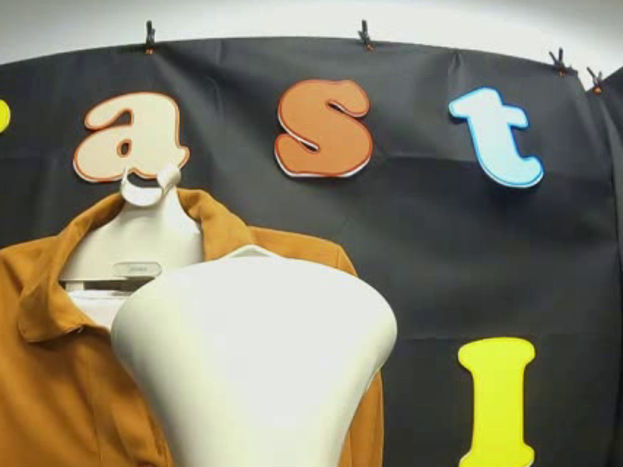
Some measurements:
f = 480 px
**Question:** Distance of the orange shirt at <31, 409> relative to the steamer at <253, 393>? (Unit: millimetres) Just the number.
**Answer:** 342

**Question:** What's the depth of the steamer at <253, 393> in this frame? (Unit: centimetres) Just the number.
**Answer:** 11.9

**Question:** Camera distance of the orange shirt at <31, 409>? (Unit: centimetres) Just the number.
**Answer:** 34.0

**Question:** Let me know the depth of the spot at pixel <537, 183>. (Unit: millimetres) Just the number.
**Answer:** 1009

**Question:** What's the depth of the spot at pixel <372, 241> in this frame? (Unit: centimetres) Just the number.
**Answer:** 92.1

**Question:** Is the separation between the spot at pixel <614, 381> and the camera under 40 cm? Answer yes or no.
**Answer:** No

